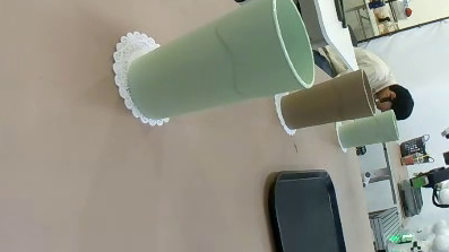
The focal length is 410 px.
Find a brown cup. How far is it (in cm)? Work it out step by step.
Position in the image: (329, 102)
Endpoints: (283, 116), (371, 91)
Apparent size = √((371 − 283)² + (116 − 91)²) = 91 px
Actual size ≈ 16.4 cm
Depth = focal length × actual size / apparent size = 410 × 16.4 / 91 = 73.9 cm
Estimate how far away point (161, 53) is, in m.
0.350
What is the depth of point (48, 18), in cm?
28.1
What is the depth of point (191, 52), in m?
0.329
